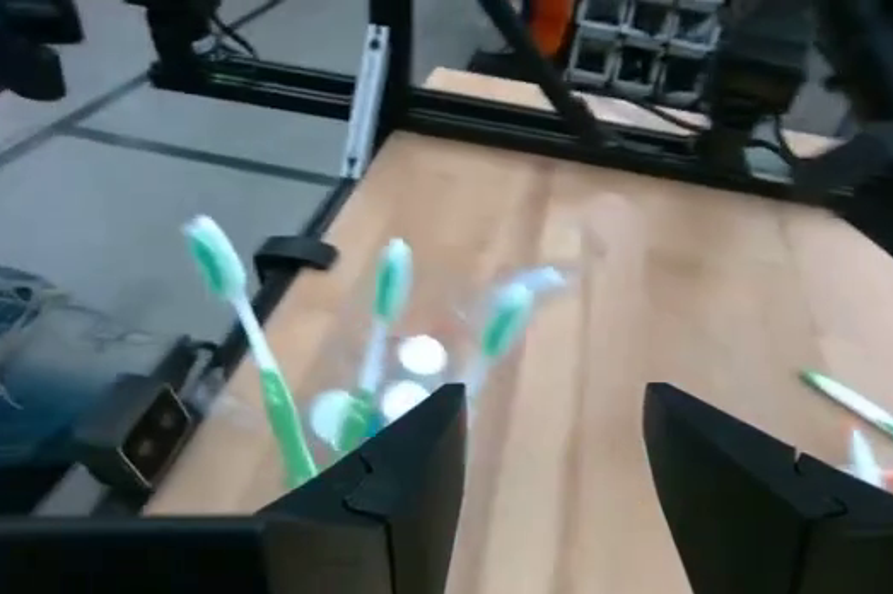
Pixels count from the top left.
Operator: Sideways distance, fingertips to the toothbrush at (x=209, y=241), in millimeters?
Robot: 121 mm left
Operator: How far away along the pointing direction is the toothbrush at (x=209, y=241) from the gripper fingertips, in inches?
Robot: approximately 4.2 in
